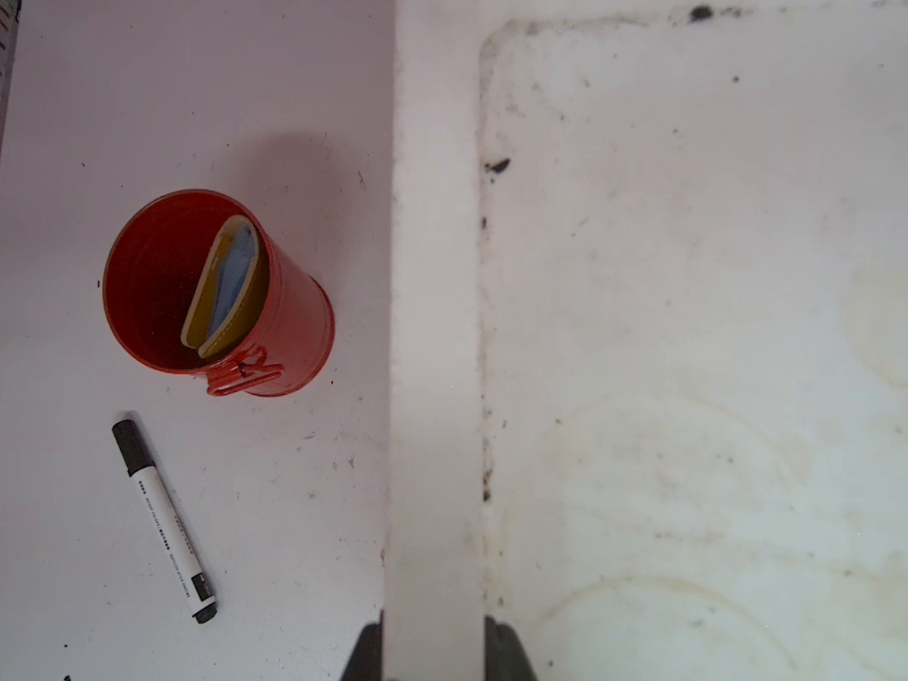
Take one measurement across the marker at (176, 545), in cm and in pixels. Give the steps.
True size ≈ 14.7 cm
Endpoints: (121, 420), (209, 619)
Size in the image = √((209 - 121)² + (619 - 420)²) = 218 px
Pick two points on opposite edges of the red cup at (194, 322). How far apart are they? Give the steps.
True size ≈ 8.9 cm
Endpoints: (149, 366), (276, 246)
Size in the image = √((276 - 149)² + (366 - 246)²) = 175 px
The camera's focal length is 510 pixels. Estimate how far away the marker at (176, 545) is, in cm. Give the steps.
Distance from the camera = focal length · true size / size in the image = 510 · 14.7 / 218 = 34.4 cm
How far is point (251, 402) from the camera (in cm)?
37.2
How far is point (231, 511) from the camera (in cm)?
36.1
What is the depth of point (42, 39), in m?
0.444
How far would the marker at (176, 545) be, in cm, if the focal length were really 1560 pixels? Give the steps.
Distance from the camera = focal length · true size / size in the image = 1560 · 14.7 / 218 = 105.2 cm
